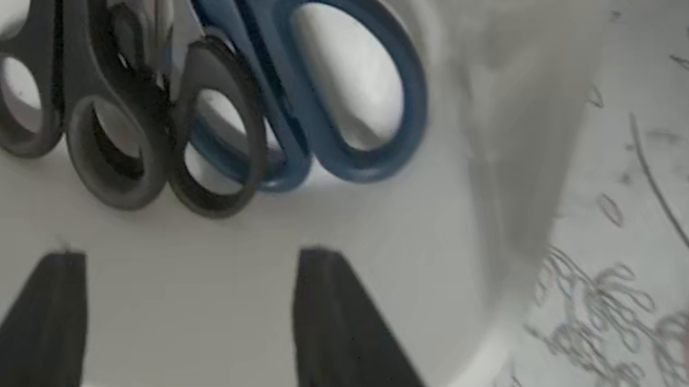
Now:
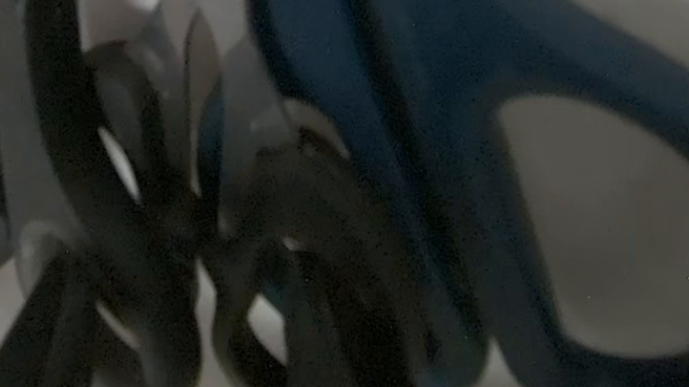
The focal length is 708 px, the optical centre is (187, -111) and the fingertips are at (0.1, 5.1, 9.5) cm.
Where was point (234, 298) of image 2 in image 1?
[179, 133]
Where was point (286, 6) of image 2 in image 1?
out of view
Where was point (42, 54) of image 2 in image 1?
[92, 4]
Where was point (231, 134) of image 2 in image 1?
[176, 48]
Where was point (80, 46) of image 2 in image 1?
[107, 4]
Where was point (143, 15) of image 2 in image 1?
out of view
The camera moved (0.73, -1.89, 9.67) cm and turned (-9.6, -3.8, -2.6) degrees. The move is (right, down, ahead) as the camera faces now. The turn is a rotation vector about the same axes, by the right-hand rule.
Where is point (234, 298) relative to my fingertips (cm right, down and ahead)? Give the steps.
Match in image 1: (179, 133)
Lens distortion: small
With the camera's turn undone = (179, 133) rotated by (9.6, 3.8, 2.6) degrees = (217, 7)
Parallax in y = 7 - 298 = -291 px
Pixels from centre = 7 - (-111) = 118 px
Depth = (focal length * move down - pixels from centre * move ahead) / parallax = (708 * (-1.89) - 118 * 9.67) / (-291) = (-1338.12 - 1141.06) / (-291) = -2479.18 / (-291) = 8.5 cm
Right of the camera ~ 0.6 cm
Down from the camera ~ 4.6 cm
From the fingertips = (right, down, depth) - fingertips = (0.6, 4.6, 8.5) - (0.1, 5.1, 9.5) = (0.5, -0.5, -1.0) cm
Would closing now pinch that exact spot? yes
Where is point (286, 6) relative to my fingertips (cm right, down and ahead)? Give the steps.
Match in image 1: out of view, so can't triangulate
Depth ~ 8.1 cm
Right of the camera = (x - centre x) * depth / focal length = (286 - 187) * 8.1 / 708 = 1.1 cm
Down from the camera = (y - centre y) * depth / focal length = (6 - (-111)) * 8.1 / 708 = 1.3 cm
From the fingertips = (right, down, depth) - fingertips = (1.1, 1.3, 8.1) - (0.1, 5.1, 9.5) = (1.0, -3.8, -1.4) cm
Would closing now pinch that exact spot? no
